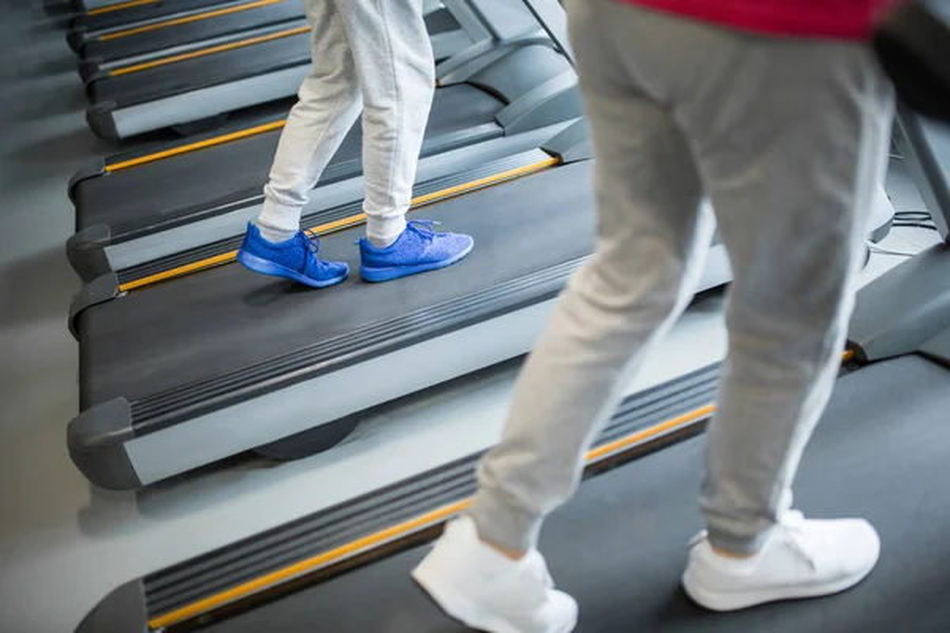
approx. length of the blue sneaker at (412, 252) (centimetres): 25
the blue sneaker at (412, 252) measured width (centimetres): 10
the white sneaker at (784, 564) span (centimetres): 29
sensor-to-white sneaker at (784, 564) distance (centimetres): 204
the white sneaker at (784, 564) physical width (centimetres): 11
